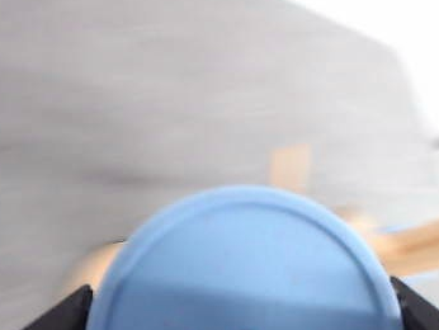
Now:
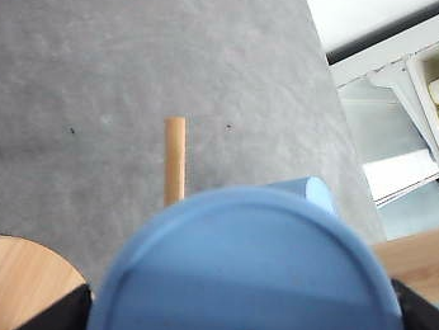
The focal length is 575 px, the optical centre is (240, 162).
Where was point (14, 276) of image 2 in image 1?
hidden
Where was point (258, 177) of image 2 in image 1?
hidden
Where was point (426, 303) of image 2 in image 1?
on the gripper
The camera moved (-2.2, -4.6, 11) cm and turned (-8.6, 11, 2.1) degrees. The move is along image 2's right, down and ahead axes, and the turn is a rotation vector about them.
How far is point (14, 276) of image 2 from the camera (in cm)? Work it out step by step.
Same point in image 1: hidden, so can't triangulate
Estimated depth ≈ 35.4 cm
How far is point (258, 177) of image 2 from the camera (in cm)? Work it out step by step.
Same point in image 1: hidden, so can't triangulate
Estimated depth ≈ 65.9 cm
